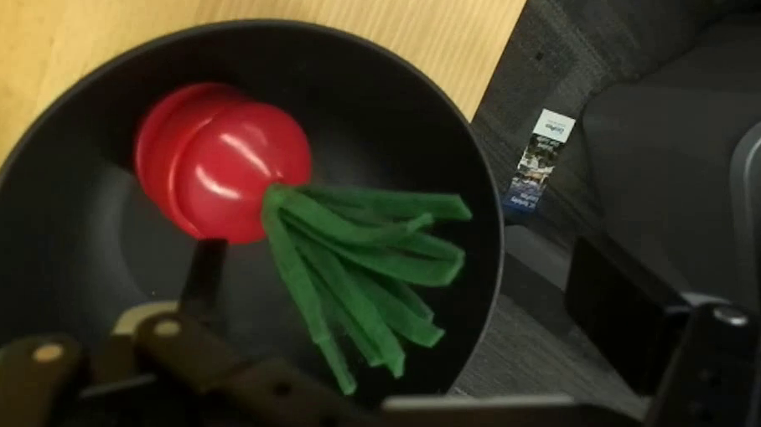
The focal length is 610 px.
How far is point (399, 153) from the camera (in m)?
0.231
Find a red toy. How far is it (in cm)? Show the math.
Location: (244, 166)
Endpoints: (170, 219), (263, 103)
Span in the image = √((263 − 170)² + (219 − 103)²) = 149 px
Physical span ≈ 4.7 cm
Depth = focal length × physical span / span in the image = 610 × 4.7 / 149 = 19.2 cm
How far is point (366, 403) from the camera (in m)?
0.251
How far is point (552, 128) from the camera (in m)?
1.312
